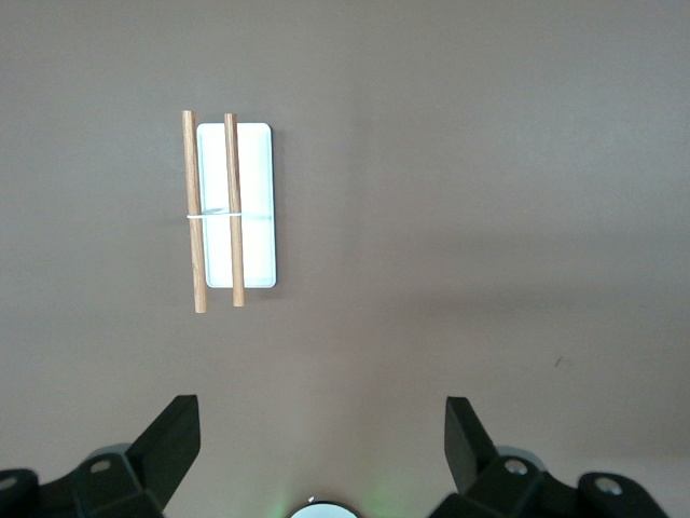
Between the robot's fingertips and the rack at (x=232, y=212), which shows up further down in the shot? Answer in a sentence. In the shot, the robot's fingertips appear further down.
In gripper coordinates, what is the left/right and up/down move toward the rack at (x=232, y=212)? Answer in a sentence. In the gripper frame, pointing the fingers straight at the rack at (x=232, y=212) calls for a shift of 13 cm to the left and 9 cm up.
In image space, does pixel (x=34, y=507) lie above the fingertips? No.
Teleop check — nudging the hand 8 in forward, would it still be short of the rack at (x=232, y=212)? Yes.
